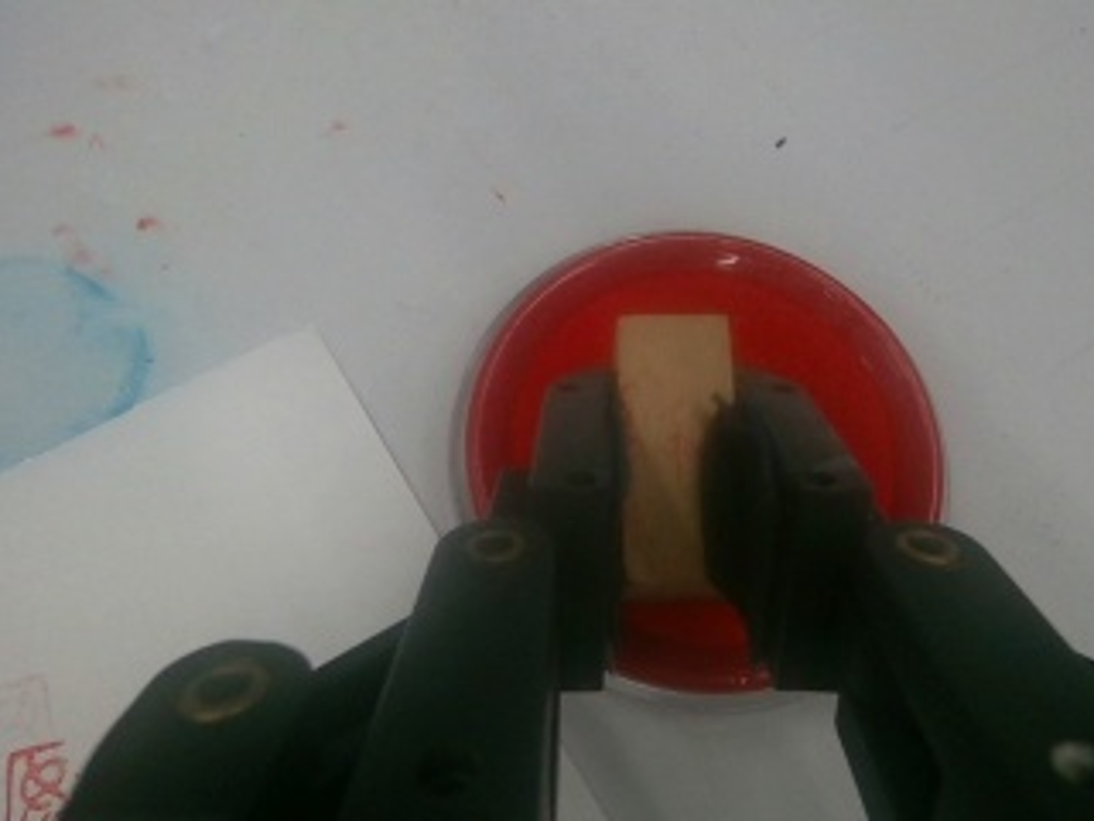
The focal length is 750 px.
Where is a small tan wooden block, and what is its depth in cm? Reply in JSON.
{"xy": [671, 350], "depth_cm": 9.6}
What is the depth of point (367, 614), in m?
0.119
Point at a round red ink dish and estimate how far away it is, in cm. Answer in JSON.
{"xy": [811, 336], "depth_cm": 12.8}
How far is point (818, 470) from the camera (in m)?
0.076
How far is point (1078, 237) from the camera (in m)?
0.157
